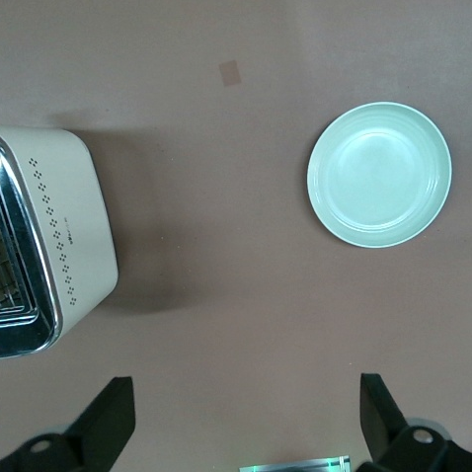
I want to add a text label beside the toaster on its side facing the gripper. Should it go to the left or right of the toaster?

right

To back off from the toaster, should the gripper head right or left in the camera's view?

right

